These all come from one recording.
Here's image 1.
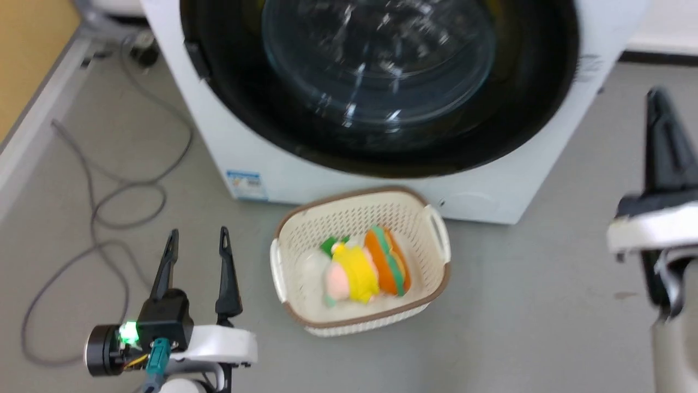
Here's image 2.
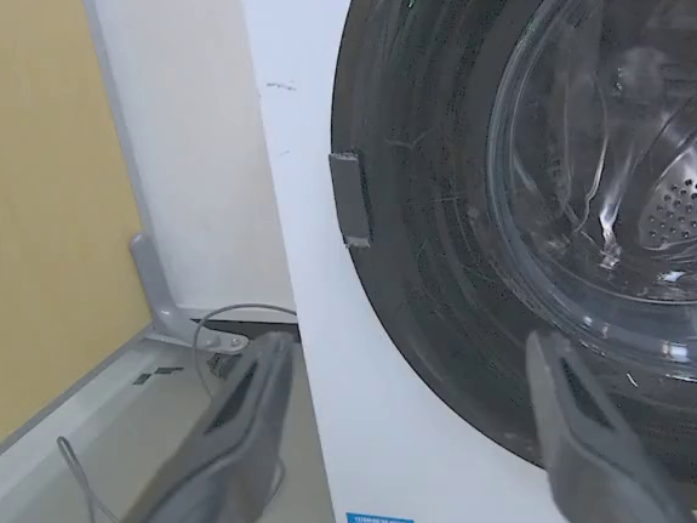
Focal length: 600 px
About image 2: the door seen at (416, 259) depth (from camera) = 41 centimeters.
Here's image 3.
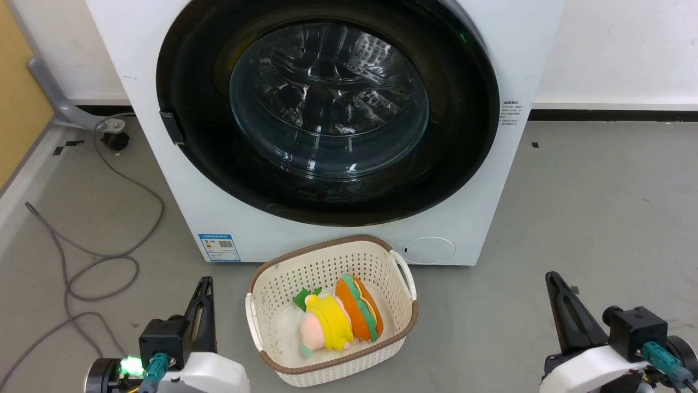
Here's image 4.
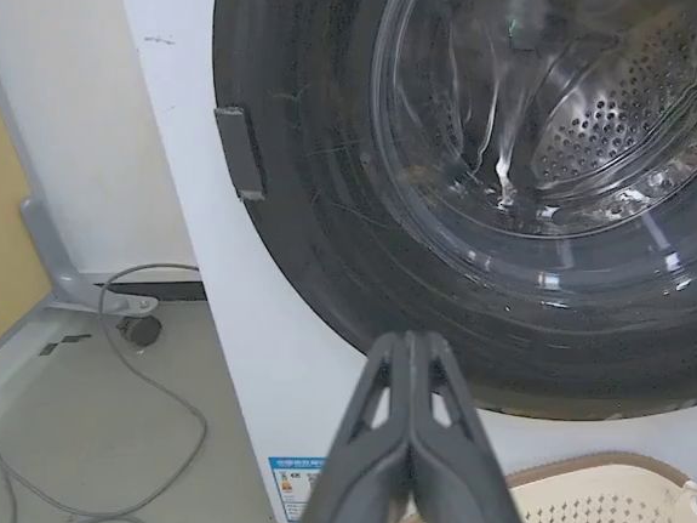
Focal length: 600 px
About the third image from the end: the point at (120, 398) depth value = 111 centimeters.
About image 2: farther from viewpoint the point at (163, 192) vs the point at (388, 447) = The point at (163, 192).
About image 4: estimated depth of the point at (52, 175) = 112 centimeters.
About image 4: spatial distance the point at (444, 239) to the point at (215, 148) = 18 centimeters.
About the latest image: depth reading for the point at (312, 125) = 41 centimeters.
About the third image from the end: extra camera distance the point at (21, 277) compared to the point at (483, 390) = 49 centimeters.
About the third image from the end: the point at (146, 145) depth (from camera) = 111 centimeters.
